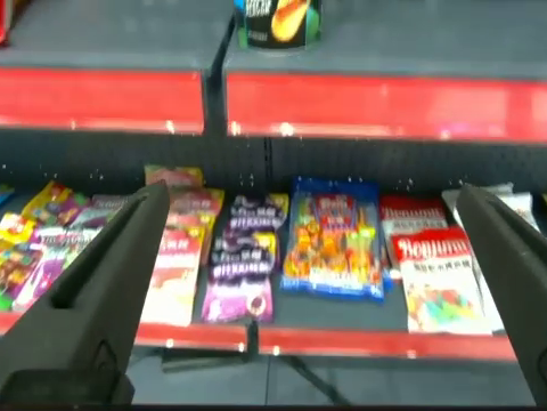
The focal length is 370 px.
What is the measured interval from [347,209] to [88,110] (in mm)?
469

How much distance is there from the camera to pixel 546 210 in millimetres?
692

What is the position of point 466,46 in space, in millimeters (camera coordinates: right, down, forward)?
(142, -117, 272)

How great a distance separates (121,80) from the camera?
272mm

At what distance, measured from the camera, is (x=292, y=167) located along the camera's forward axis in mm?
710

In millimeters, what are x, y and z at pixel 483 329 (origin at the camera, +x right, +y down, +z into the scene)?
(315, 186, 545)

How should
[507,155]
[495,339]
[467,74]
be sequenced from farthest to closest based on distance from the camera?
[507,155] > [495,339] > [467,74]

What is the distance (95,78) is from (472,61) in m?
0.27

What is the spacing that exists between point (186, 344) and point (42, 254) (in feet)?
0.98

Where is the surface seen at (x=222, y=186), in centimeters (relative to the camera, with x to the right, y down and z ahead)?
(-10.2, -3.7, 75.8)

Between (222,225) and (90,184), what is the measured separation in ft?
1.04

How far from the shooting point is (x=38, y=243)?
0.68 metres

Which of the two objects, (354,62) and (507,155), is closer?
(354,62)

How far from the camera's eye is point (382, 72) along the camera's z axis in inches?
9.84

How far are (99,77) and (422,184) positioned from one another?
0.61 metres

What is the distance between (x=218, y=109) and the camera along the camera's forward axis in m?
0.28

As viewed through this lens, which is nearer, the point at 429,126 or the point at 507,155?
the point at 429,126

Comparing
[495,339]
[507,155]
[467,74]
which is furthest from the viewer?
[507,155]

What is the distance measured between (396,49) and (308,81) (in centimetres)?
7.4

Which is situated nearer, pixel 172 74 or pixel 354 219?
pixel 172 74

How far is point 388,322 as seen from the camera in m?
0.56

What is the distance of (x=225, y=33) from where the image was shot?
30.1cm

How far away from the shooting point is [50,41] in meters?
0.30
